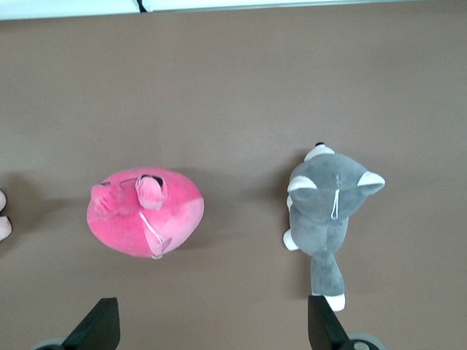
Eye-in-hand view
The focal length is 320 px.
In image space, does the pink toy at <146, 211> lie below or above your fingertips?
above
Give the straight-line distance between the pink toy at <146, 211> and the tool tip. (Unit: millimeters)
327 millimeters
